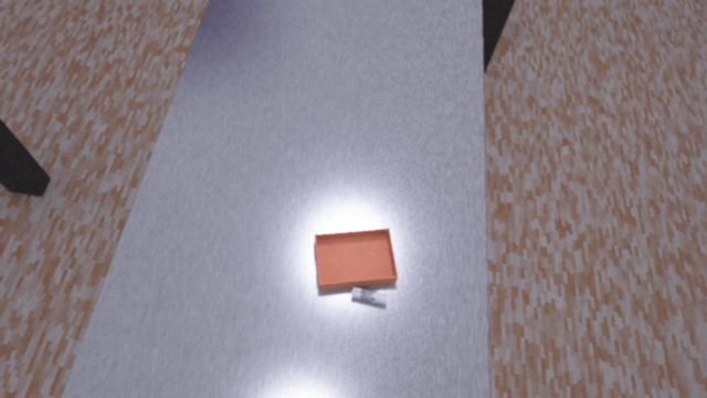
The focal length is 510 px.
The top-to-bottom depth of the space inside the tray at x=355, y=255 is 27 mm.
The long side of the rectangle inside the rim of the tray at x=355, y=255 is 152 mm.
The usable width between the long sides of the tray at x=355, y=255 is 104 mm.
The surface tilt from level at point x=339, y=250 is 0°.
